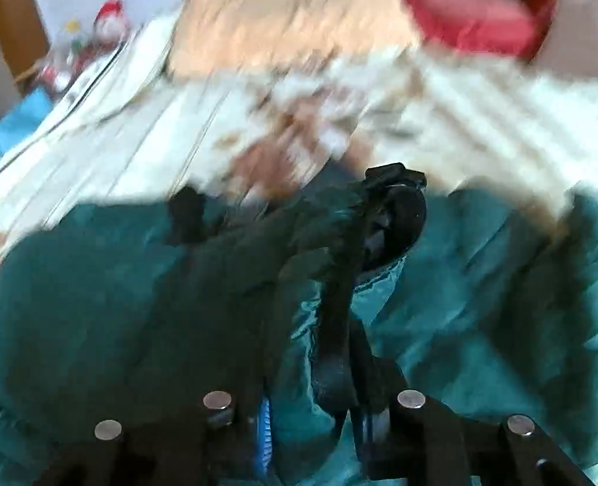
Which has the larger depth value, the spot at column 339, row 384 or the spot at column 528, row 193? Answer in a sentence. -> That would be the spot at column 528, row 193.
Quick one: the spot at column 506, row 36 nearer the lens than the spot at column 354, row 396? -> no
What is the depth value of the spot at column 59, row 96? Give it in centimetres. A rough figure will do. Tell me briefly. -> Approximately 90 cm.
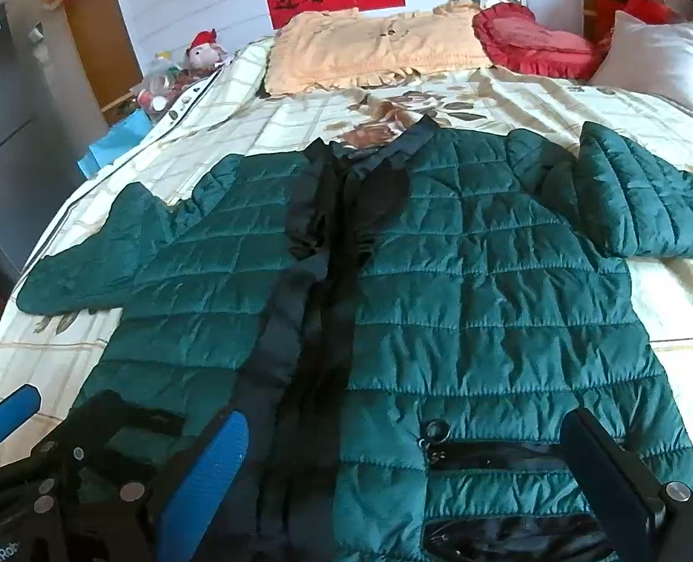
Which has the larger depth value, the spot at column 202, row 73 or the spot at column 413, row 39? Answer in a sentence. -> That would be the spot at column 202, row 73.
Quick one: the spot at column 244, row 383 nearer the lens than the spot at column 194, row 488? -> no
What is the depth value of the spot at column 79, row 303? Give it in centimetres. A rough figure will do. Tell me briefly. -> Approximately 39 cm.
